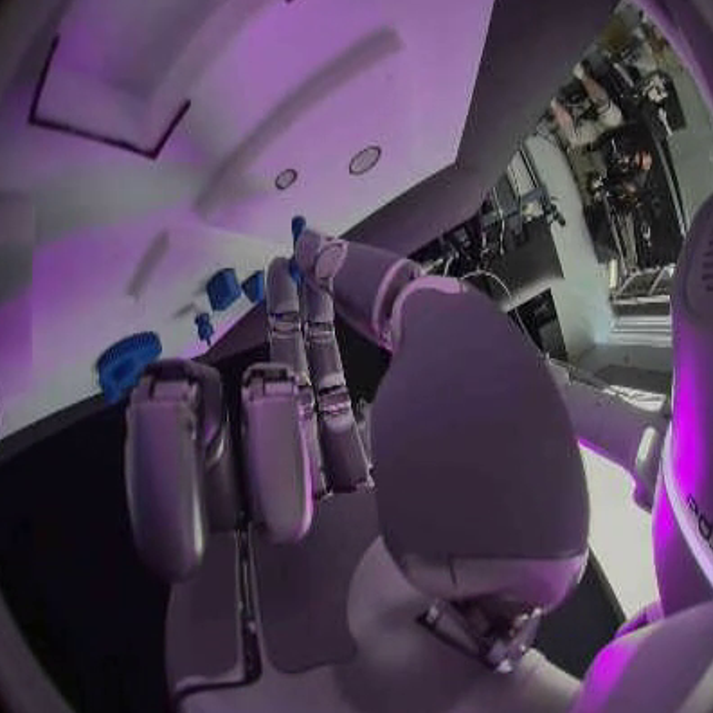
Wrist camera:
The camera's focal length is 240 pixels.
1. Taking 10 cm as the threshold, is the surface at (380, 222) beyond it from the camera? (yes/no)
yes
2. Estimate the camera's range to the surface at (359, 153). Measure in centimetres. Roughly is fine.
Around 12 cm.
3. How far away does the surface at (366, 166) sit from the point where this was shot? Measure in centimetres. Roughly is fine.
14 cm.
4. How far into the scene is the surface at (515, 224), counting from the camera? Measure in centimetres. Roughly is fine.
It's about 116 cm away.
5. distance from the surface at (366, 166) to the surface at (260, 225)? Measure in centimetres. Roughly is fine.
The distance is about 7 cm.
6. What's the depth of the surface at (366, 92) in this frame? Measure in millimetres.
It's roughly 84 mm from the lens.
